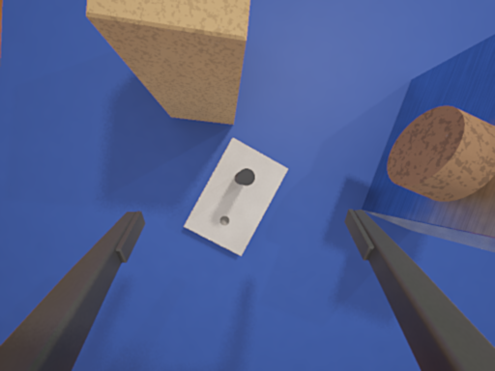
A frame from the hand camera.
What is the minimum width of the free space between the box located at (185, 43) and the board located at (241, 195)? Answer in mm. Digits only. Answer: 12
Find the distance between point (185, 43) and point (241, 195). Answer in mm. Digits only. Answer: 112
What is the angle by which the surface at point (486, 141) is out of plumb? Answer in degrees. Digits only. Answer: 79
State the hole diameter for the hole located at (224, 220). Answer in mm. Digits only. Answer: 7
